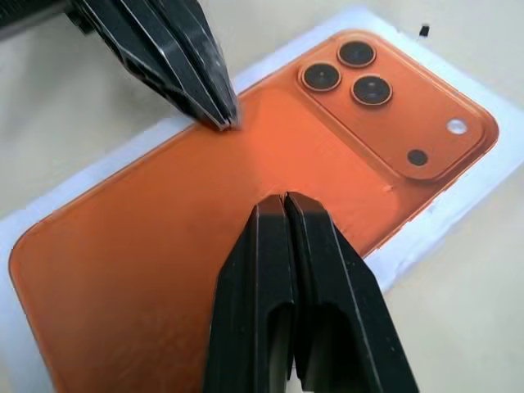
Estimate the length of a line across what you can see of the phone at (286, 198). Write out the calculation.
Real span: about 16.0 cm
Edges: (42, 354), (457, 91)
Span in the image = sqrt((457 - 42)^2 + (354 - 91)^2) = 491 px
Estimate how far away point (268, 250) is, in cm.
6.3
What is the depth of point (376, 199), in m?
0.10
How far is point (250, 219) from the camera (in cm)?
7.5
